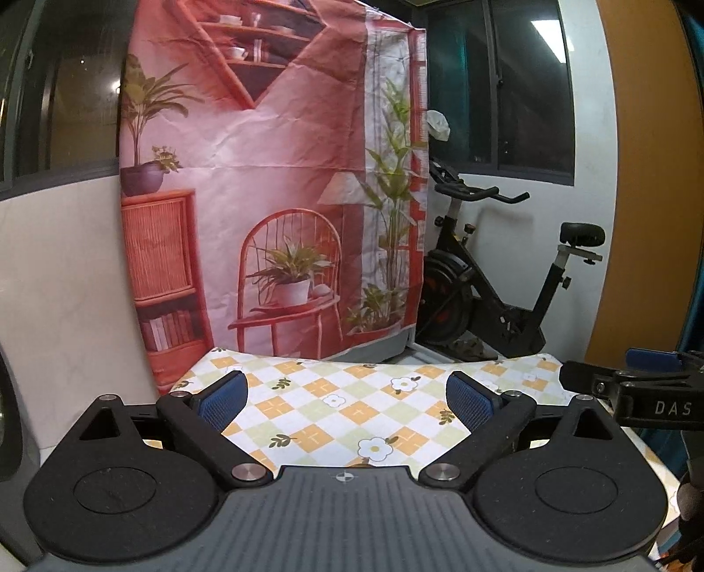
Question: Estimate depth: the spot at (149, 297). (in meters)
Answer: 0.803 m, roughly.

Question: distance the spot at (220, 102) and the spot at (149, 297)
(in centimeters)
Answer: About 58.9 cm, straight-line.

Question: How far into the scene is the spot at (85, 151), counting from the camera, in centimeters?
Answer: Somewhere near 81.7 cm.

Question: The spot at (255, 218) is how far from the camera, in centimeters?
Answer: Close to 96.4 cm.

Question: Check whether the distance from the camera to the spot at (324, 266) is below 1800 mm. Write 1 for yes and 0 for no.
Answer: 1

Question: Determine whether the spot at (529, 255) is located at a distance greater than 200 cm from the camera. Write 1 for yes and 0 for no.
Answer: 0

